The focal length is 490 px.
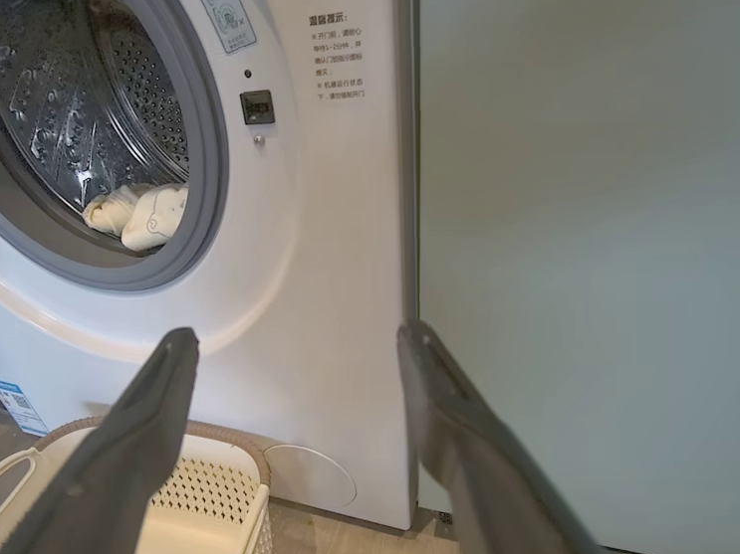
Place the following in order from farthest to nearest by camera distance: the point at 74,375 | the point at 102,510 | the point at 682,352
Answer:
the point at 74,375 > the point at 682,352 > the point at 102,510

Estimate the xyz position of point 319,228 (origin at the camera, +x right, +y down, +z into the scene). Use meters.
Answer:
(-0.037, -0.035, 0.346)

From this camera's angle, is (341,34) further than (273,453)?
No

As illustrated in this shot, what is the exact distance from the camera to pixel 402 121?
0.294 metres

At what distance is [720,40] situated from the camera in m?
0.244

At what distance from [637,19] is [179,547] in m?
0.647

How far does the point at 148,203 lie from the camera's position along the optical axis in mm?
488

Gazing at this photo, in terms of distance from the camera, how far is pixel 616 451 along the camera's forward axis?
16.02 inches

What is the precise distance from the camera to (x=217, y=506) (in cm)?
56.5

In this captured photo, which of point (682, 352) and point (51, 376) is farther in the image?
point (51, 376)

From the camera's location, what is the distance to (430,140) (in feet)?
0.971

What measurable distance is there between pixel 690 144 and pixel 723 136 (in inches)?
0.57

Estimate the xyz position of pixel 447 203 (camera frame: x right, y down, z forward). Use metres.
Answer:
(0.048, -0.046, 0.317)

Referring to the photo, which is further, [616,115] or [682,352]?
[682,352]

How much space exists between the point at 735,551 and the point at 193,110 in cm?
57.3

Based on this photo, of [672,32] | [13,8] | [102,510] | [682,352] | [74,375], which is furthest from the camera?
[74,375]

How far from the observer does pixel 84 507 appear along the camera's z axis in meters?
0.059

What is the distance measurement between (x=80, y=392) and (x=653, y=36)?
64.4 cm

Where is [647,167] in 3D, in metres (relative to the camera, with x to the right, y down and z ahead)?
(0.149, -0.059, 0.283)

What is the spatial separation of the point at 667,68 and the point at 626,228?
0.293 ft

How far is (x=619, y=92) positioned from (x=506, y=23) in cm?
6.8

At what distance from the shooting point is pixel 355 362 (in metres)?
0.414

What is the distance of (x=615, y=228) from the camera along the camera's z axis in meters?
0.306
